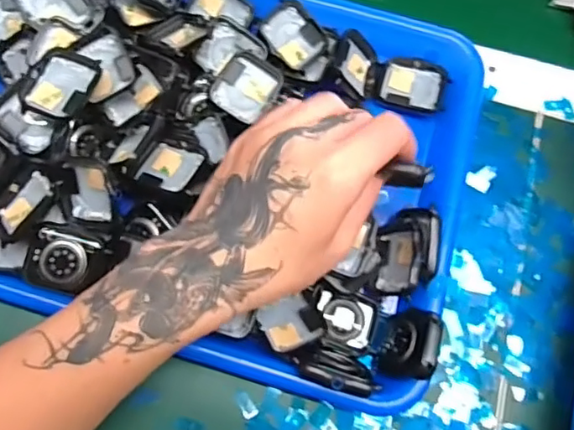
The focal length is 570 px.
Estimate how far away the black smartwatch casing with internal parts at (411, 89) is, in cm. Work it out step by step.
Opposite edges: (376, 82), (447, 82)
True span ≈ 4.9 cm
Span in the image = 447 - 376 = 71 px
Distance from the camera = focal length × true span / span in the image = 570 × 4.9 / 71 = 39.3 cm
